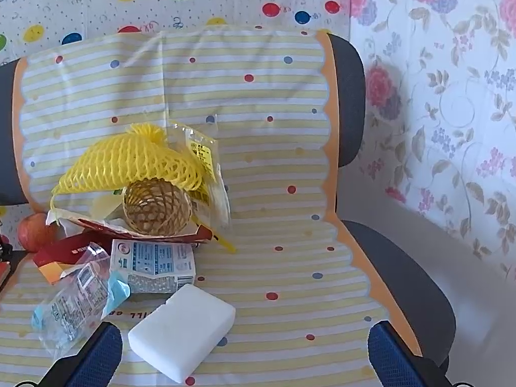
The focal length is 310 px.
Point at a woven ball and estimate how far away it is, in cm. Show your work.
Location: (154, 206)
Edge pixels: (123, 207), (191, 207)
Size in pixels = 191 - 123 = 68 px
Actual size ~ 9.0 cm
Depth = focal length * actual size / size in pixels = 310 * 9.0 / 68 = 41.0 cm
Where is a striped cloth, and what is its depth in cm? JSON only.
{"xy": [292, 372], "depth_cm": 29.6}
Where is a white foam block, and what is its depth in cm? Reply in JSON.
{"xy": [180, 333], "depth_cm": 29.3}
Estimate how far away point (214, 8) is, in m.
0.558
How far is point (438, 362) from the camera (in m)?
0.301
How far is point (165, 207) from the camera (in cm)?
40.3
